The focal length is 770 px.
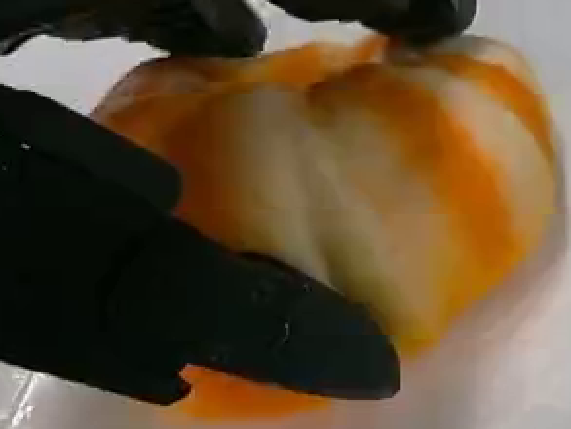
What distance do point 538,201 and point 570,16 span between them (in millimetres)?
80

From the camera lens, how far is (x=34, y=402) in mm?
185

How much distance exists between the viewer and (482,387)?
6.03 inches

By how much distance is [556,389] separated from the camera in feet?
0.49

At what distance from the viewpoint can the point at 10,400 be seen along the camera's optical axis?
0.615 feet

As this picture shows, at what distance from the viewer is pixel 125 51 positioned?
265 mm

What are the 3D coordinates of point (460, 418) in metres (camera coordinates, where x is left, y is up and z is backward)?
(-0.034, -0.039, -0.151)

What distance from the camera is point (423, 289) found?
0.15 metres

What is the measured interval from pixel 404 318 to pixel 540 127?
52 mm

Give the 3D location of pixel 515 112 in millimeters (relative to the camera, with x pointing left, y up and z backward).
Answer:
(-47, 21, -155)

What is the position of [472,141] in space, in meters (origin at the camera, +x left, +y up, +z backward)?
(-0.037, 0.014, -0.148)

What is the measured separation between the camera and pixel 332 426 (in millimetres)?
159

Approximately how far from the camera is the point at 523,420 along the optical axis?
0.15 metres

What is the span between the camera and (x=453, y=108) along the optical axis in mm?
148
